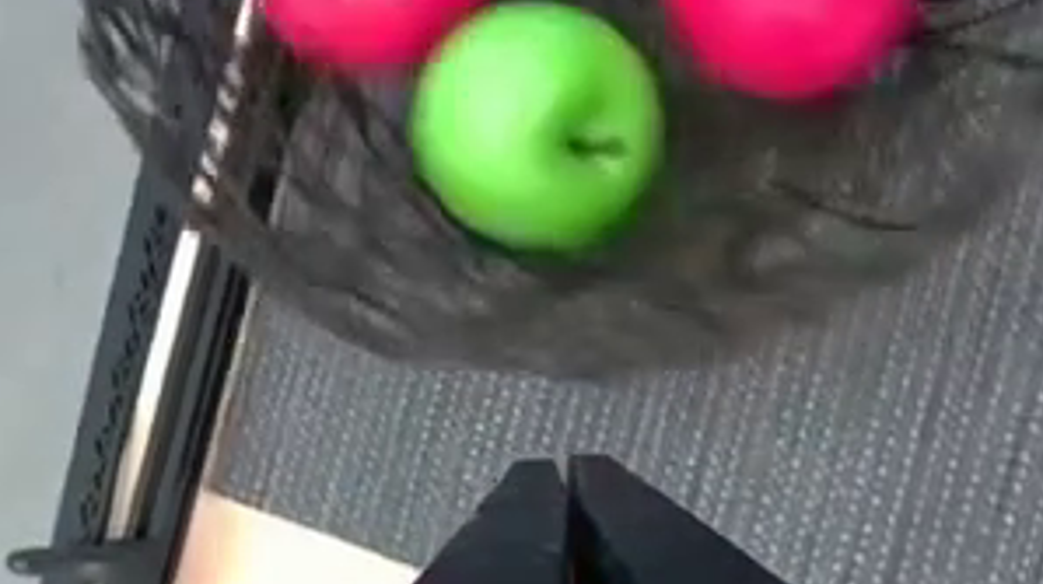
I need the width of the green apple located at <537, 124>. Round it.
9 cm
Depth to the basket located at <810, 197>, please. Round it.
42 cm
